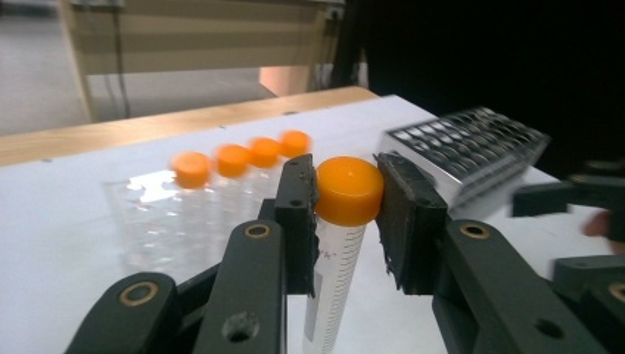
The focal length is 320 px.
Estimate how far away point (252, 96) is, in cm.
220.6
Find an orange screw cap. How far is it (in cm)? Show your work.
Location: (233, 154)
Edge pixels: (232, 145), (232, 177)
Size in the image = 177 - 145 = 32 px
Real size ≈ 2.0 cm
Distance from the camera = focal length × real size / size in the image = 320 × 2.0 / 32 = 20.0 cm
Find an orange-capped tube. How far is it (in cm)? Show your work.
Location: (294, 139)
Edge pixels: (282, 143), (310, 143)
Size in the image = 310 - 282 = 28 px
Real size ≈ 1.9 cm
Distance from the camera = focal length × real size / size in the image = 320 × 1.9 / 28 = 21.7 cm
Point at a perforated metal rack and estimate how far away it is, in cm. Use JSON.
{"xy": [472, 148], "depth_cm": 36.0}
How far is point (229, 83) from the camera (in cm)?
232.8
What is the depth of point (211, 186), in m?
0.180
